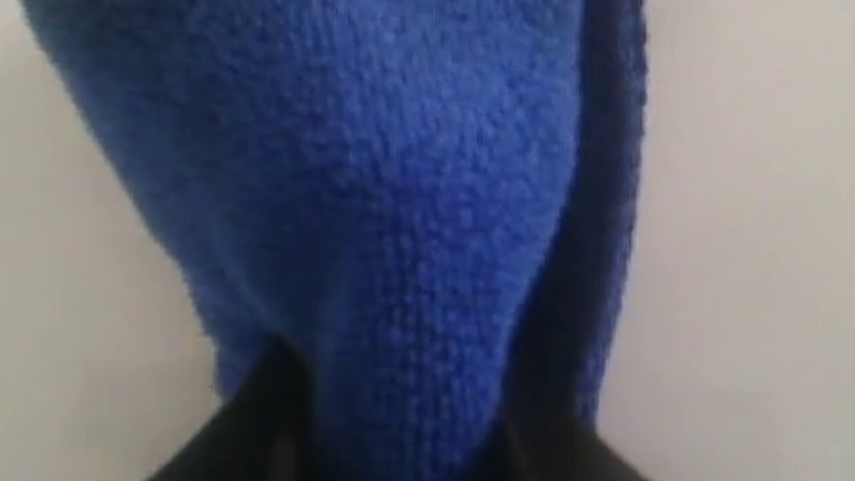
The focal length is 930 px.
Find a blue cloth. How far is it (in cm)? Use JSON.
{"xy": [350, 63], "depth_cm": 9.0}
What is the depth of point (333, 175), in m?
0.091
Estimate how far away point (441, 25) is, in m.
0.093
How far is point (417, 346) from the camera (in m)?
0.091
